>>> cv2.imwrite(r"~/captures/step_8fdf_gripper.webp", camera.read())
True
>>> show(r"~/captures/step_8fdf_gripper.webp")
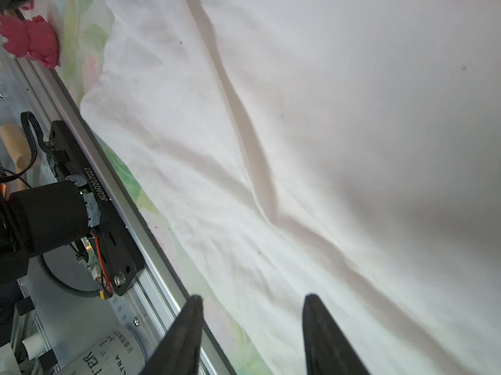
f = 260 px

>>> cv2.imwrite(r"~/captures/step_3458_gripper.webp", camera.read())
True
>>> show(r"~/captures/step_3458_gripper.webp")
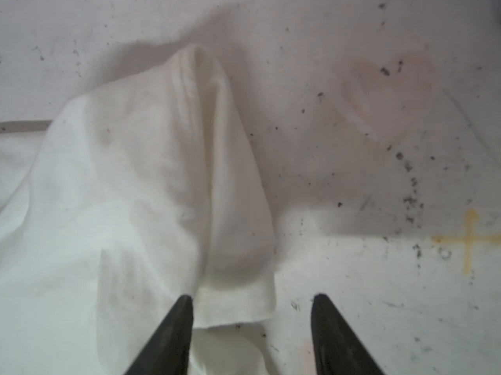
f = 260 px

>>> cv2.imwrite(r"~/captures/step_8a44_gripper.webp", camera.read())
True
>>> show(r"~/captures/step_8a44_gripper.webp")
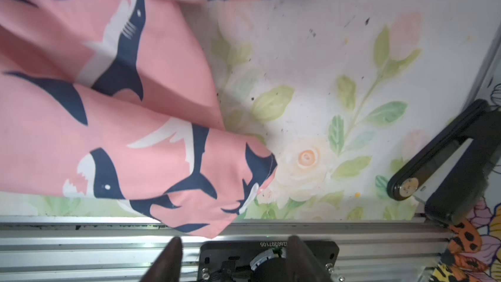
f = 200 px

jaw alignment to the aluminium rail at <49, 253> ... Left: 21.2 centimetres, down: 13.0 centimetres.
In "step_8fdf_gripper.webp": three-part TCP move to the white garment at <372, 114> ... Right: 5.6 centimetres, up: 5.0 centimetres, forward: 5.3 centimetres.
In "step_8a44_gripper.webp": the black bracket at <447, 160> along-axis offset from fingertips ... 14.9 centimetres.
